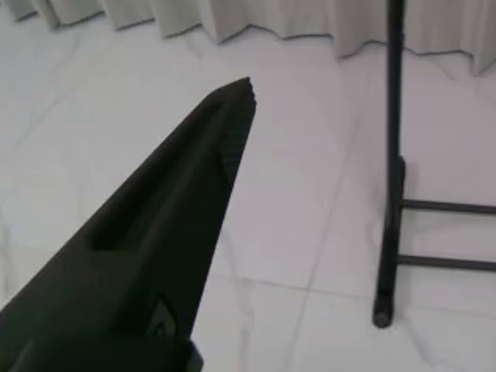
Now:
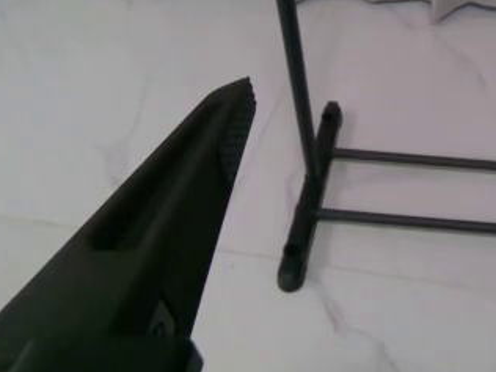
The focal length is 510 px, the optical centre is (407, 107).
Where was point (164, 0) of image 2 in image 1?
[230, 52]
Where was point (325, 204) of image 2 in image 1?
[402, 250]
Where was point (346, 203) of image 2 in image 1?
[418, 248]
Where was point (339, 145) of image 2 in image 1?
[407, 195]
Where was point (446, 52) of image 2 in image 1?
[489, 103]
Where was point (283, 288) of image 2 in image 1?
[377, 325]
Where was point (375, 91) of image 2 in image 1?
[431, 142]
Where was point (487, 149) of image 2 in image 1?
out of view
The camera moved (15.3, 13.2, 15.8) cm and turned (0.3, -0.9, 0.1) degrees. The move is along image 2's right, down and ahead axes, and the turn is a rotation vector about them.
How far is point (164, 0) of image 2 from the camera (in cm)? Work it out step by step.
Same point in image 1: (230, 52)
Lens distortion: small
Without the rotation = (230, 52) rotated by (-0.3, 0.9, -0.1) degrees = (239, 55)
Shift in x = 239 - 164 = 75 px
Pixels from centre = 239 - 407 = -168 px
Depth = (focal length · move right - pixels from centre · move ahead) / shift = (510 · 15.3 - (-168) · 15.8) / 75 = (7803 - (-2654.4)) / 75 = 10457.4 / 75 = 139.4 cm
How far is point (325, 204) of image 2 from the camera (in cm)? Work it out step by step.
Same point in image 1: (402, 250)
Lens distortion: small
Without the rotation = (402, 250) rotated by (-0.3, 0.9, -0.1) degrees = (410, 253)
Shift in x = 410 - 325 = 85 px
Pixels from centre = 410 - 407 = 3 px
Depth = (focal length · move right - pixels from centre · move ahead) / shift = (510 · 15.3 - 3 · 15.8) / 85 = (7803 - 47.4) / 85 = 7755.6 / 85 = 91.2 cm
